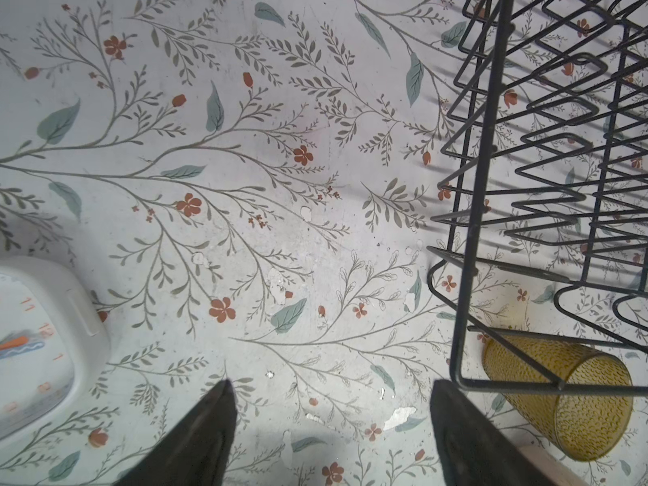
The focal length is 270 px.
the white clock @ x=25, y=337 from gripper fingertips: 7.3 in
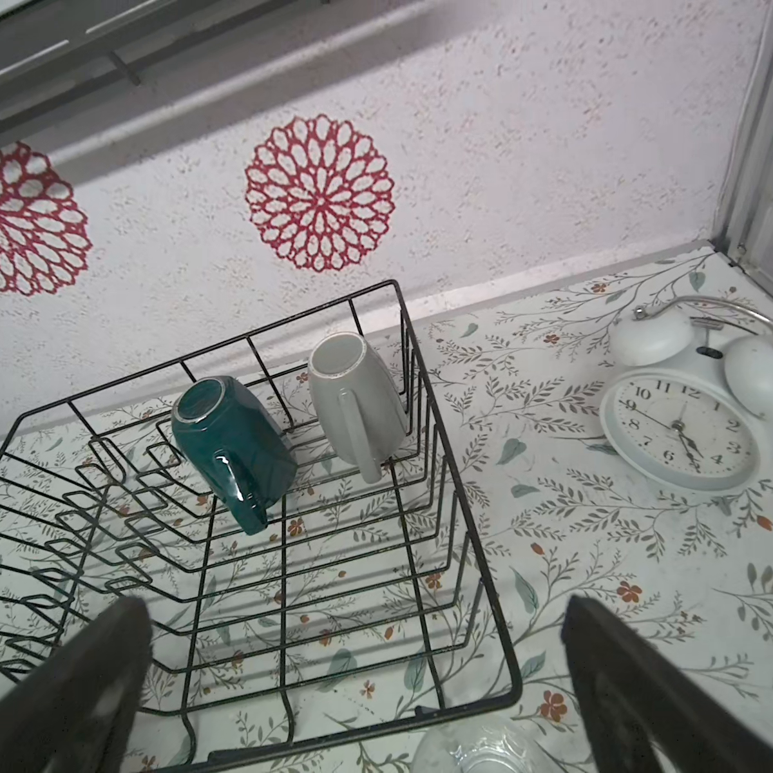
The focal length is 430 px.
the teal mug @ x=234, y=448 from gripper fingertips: 11.9 in
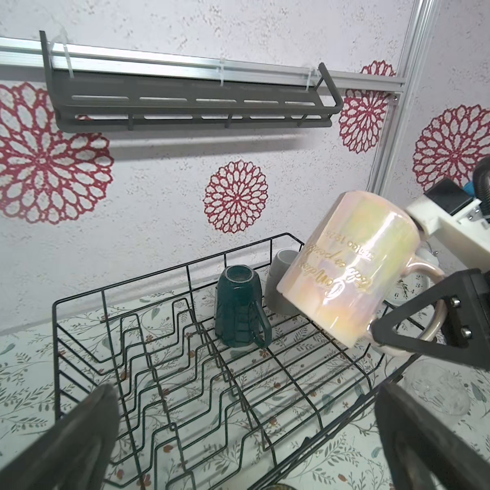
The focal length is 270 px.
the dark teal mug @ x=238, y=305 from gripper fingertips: 13.2 in
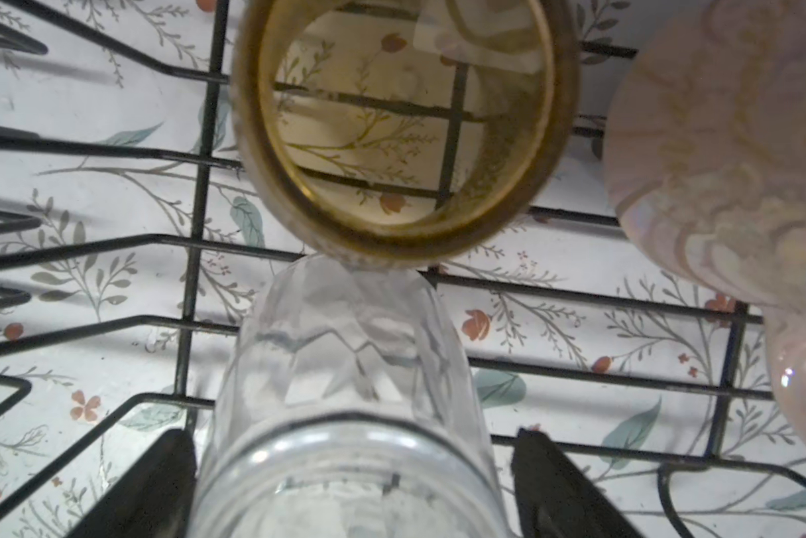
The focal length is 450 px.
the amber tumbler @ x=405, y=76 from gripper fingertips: 4.7 in
